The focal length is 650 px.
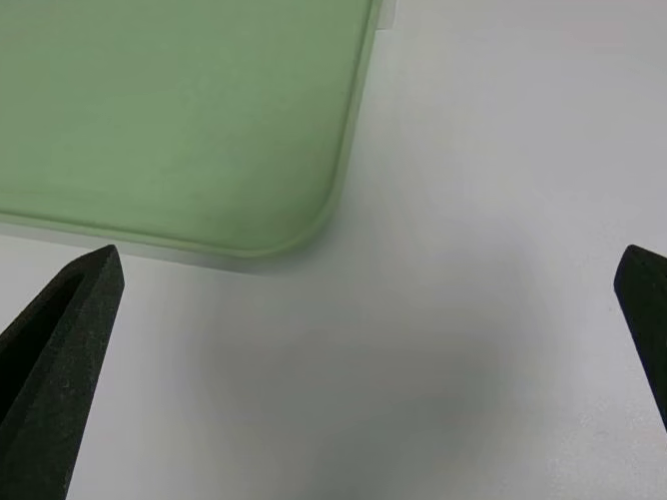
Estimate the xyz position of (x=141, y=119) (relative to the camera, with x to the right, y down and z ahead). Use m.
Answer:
(-0.085, -0.057, 0.286)

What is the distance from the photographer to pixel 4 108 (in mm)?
302

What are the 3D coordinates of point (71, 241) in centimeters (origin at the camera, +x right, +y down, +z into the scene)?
(-11.4, -0.4, 27.7)

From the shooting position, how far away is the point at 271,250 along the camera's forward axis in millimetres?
255

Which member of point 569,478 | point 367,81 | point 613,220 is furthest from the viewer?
point 367,81

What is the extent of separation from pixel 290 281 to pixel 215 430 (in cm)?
6.4

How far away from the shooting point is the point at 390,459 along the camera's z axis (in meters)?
0.229

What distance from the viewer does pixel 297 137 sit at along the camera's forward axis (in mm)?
270

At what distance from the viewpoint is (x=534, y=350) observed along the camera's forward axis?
0.758ft

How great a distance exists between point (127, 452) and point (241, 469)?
1.87 inches

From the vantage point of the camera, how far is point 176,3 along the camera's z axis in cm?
30.0

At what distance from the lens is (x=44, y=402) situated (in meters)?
0.082

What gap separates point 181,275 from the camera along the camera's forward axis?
0.264m

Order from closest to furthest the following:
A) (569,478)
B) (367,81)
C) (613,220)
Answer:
(569,478)
(613,220)
(367,81)

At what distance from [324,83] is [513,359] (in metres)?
0.135

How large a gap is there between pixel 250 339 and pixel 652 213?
0.155 metres

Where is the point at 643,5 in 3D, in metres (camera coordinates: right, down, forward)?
(0.120, -0.095, 0.262)

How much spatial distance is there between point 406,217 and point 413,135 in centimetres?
3.4

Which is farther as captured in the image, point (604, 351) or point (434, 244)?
point (434, 244)

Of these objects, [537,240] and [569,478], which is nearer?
[569,478]

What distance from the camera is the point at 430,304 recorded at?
0.242 m

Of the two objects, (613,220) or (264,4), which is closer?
(613,220)

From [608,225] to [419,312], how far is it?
0.075 m
